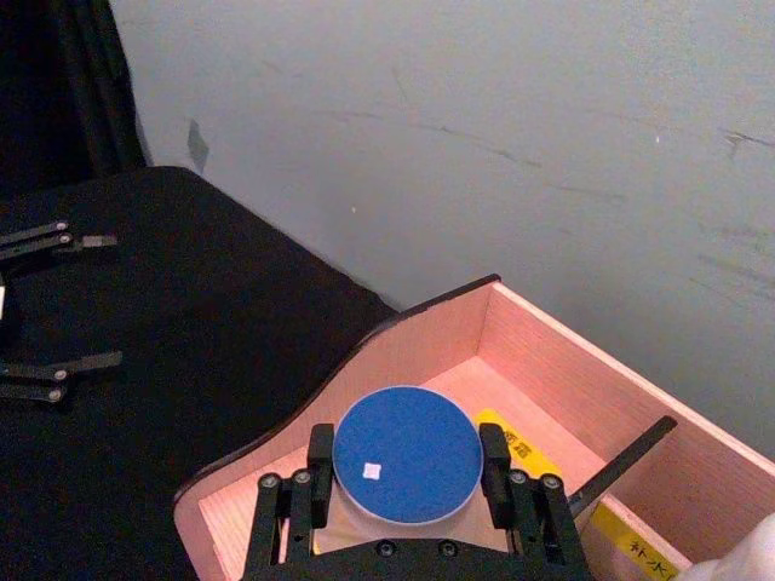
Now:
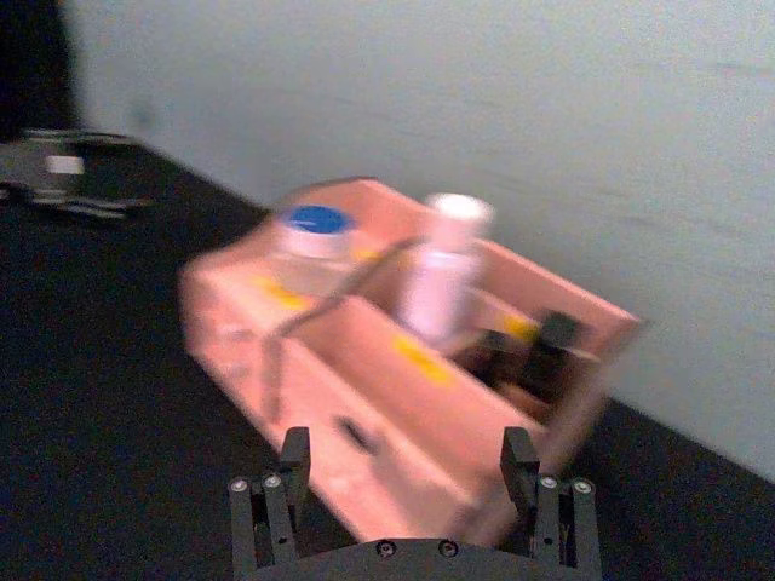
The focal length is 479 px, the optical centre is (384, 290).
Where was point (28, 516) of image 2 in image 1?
out of view
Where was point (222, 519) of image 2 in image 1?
out of view
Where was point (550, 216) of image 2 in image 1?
out of view
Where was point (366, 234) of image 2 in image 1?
[490, 369]
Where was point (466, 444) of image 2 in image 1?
out of view
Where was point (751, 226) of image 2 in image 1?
out of view
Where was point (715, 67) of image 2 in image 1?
out of view
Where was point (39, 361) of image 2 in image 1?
out of view
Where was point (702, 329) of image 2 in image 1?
out of view
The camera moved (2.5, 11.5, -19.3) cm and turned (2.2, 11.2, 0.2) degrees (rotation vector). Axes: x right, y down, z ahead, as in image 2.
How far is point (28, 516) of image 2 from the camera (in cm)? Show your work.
In image 1: out of view, so can't triangulate
Depth ≈ 28.4 cm
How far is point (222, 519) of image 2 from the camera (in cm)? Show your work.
In image 1: out of view, so can't triangulate
Depth ≈ 30.1 cm
